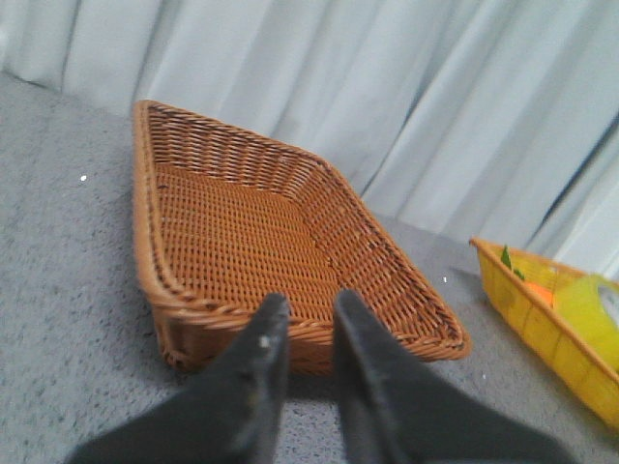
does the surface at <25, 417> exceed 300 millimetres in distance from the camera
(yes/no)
no

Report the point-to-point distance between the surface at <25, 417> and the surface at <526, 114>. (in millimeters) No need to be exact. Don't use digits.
seven hundred seven millimetres

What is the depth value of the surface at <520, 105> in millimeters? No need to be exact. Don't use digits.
seven hundred two millimetres

